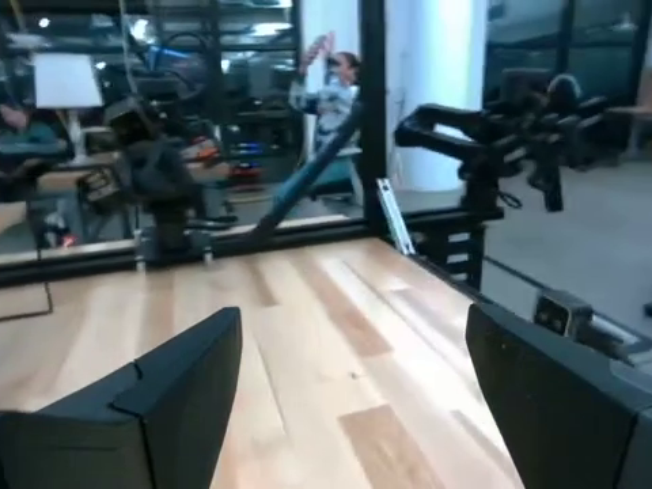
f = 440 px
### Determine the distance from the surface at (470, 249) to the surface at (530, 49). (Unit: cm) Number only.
499.3

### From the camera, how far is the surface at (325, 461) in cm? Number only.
32.7

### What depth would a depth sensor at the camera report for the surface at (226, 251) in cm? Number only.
78.1

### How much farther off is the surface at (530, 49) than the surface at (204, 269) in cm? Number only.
425.3

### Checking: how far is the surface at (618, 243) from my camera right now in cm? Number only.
361.3

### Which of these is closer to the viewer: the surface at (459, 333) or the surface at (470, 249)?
surface at (459, 333)

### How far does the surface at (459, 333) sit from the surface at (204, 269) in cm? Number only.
41.8

